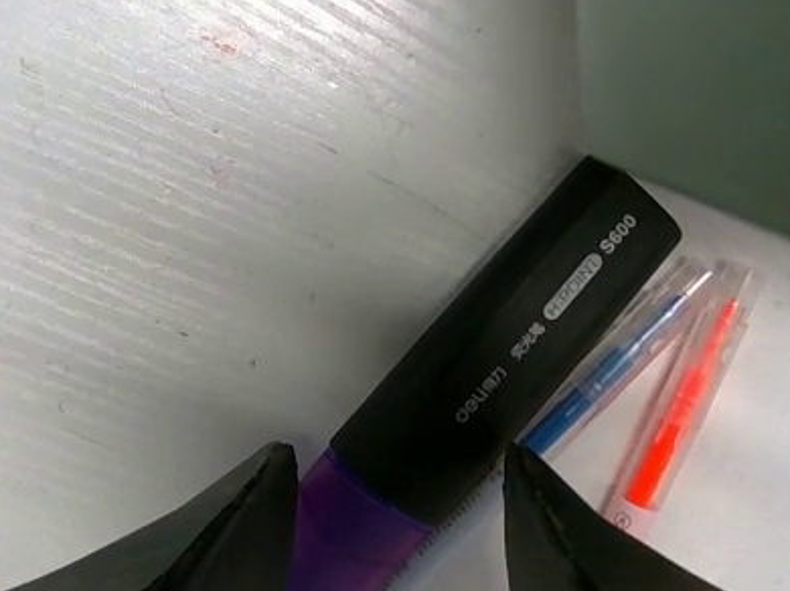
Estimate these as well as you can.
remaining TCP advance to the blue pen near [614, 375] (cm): 1.9
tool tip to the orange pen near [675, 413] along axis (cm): 1.6
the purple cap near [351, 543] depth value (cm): 15.2
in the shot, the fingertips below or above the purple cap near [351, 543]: above
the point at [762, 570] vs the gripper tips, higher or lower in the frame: lower
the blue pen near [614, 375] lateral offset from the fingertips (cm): 4.3 to the right
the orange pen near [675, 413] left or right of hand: right
